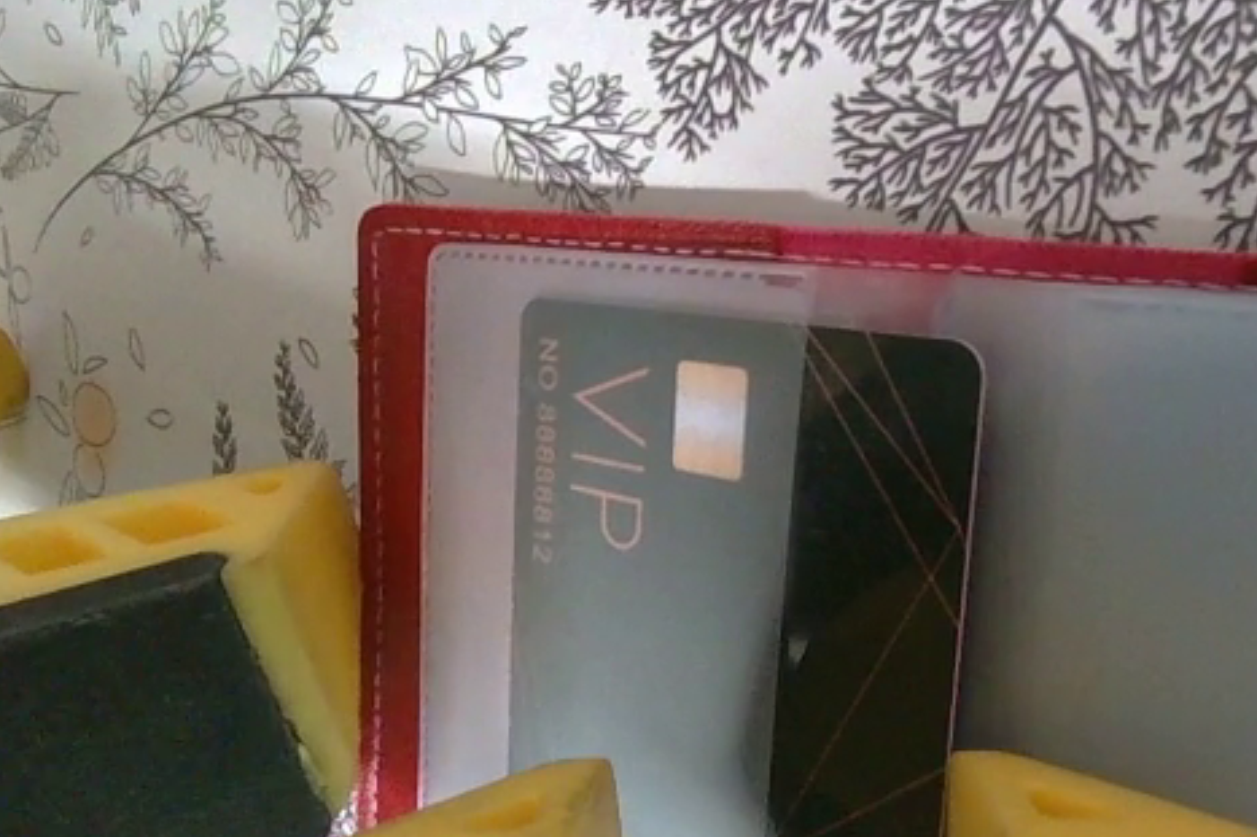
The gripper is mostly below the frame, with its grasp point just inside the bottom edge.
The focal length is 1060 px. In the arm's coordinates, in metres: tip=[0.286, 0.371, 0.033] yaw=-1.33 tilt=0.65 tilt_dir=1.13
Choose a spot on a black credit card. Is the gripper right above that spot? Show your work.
Black credit card: at (870, 649)
Spot straight below the gripper: (838, 761)
Offset right in the picture ~ 0.004 m
Offset up in the picture ~ 0.011 m
Picture right, in the arm's axes = (cos(yaw), sin(yaw)) = (cos(-1.33), sin(-1.33)) = (0.238, -0.971)
Picture up, in the arm's axes = (-sin(yaw), cos(yaw)) = (0.971, 0.238)
Move = offset right * picture right + offset up * picture up = 0.004 * (0.238, -0.971) + 0.011 * (0.971, 0.238) = (0.012, -0.001) m
Target = tip + move = (0.286, 0.371) + (0.012, -0.001) = (0.298, 0.370) m
Distance to move = sqrt(0.012**2 + (-0.001)**2) = 0.012 m
Lined up (within 0.02 m)? 0.012 < 0.02, so yes
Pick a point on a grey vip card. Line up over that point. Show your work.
Grey vip card: at (615, 539)
Spot straight below the gripper: (838, 761)
Offset right in the picture ~ -0.026 m
Offset up in the picture ~ 0.020 m
Picture right, in the arm's axes = (cos(yaw), sin(yaw)) = (cos(-1.33), sin(-1.33)) = (0.238, -0.971)
Picture up, in the arm's axes = (-sin(yaw), cos(yaw)) = (0.971, 0.238)
Move = offset right * picture right + offset up * picture up = -0.026 * (0.238, -0.971) + 0.020 * (0.971, 0.238) = (0.013, 0.030) m
Target = tip + move = (0.286, 0.371) + (0.013, 0.030) = (0.299, 0.401) m
Distance to move = sqrt(0.013**2 + 0.030**2) = 0.033 m
Lined up before the move (within 0.02 m)? 0.033 >= 0.02, so no
